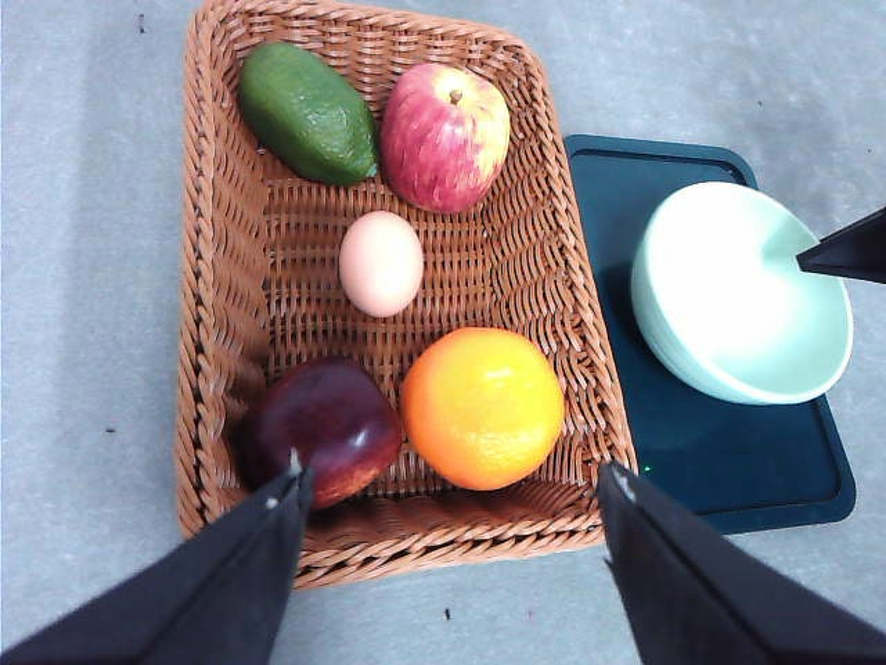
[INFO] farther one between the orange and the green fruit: The green fruit.
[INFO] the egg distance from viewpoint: 314 millimetres.
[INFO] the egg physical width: 43 millimetres.
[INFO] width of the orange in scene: 73 millimetres.
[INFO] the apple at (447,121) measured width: 66 millimetres.
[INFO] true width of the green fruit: 54 millimetres.
